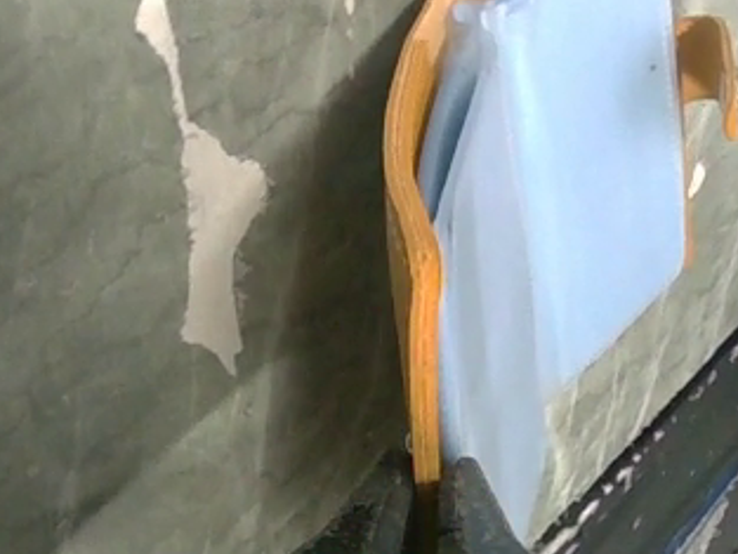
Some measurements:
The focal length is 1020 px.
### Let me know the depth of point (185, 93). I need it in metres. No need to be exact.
approximately 0.14m

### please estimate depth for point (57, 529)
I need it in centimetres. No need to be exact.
approximately 14cm

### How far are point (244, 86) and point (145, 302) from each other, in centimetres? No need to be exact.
approximately 3cm

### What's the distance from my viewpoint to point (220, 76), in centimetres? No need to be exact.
approximately 15cm

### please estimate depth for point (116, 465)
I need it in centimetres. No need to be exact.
approximately 15cm

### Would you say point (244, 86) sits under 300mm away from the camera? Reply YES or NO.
YES

